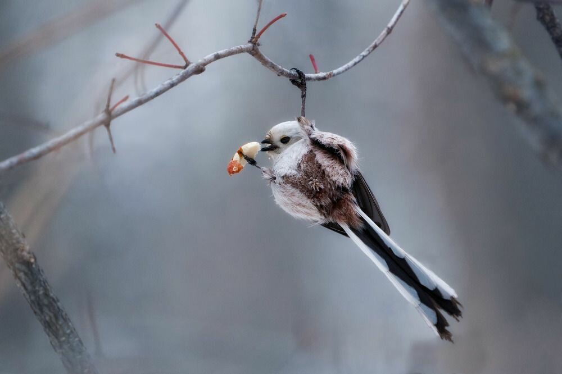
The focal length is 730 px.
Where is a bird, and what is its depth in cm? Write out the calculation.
Position in the image: (349, 210)
Endpoints: (272, 128), (452, 340)
Size in the image = sqrt((452 - 272)^2 + (340 - 128)^2) = 278 px
Real size ≈ 13.5 cm
Distance = focal length * real size / size in the image = 730 * 13.5 / 278 = 35.4 cm
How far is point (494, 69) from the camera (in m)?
0.308
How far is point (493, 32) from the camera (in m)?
0.311
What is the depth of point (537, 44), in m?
0.463
